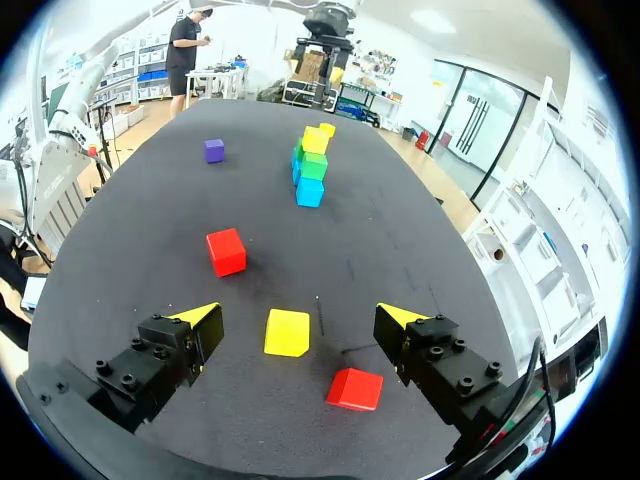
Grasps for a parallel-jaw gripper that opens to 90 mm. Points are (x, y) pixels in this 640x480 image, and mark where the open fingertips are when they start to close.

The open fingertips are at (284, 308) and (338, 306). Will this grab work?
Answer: No

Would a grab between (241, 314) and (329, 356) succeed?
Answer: Yes

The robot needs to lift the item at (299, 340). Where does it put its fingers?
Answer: [[253, 332], [314, 340]]

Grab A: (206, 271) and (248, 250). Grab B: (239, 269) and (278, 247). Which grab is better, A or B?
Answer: A

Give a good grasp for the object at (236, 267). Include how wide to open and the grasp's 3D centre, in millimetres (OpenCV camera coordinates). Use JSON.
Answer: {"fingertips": [[201, 266], [250, 251]], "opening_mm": 52, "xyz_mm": [-79, 25, 196]}

